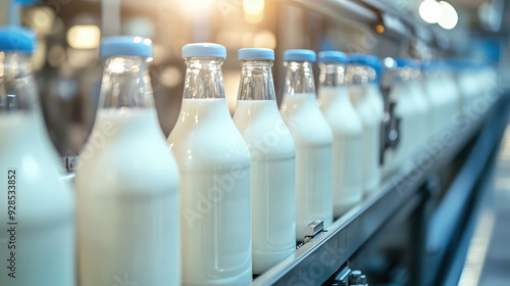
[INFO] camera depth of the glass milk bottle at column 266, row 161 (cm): 79.6
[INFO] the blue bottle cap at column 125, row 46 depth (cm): 61.8
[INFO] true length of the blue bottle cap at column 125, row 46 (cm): 4.3
